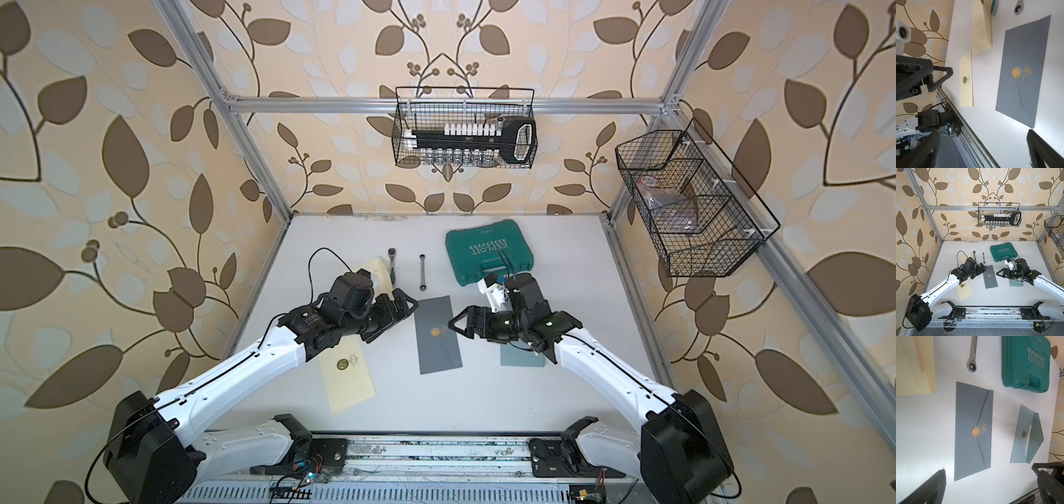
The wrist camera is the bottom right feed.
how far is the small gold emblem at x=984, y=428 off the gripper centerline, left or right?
Left by 0.8 in

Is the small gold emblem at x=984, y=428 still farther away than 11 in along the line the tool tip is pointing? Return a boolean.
False

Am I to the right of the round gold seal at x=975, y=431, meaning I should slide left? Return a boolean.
True

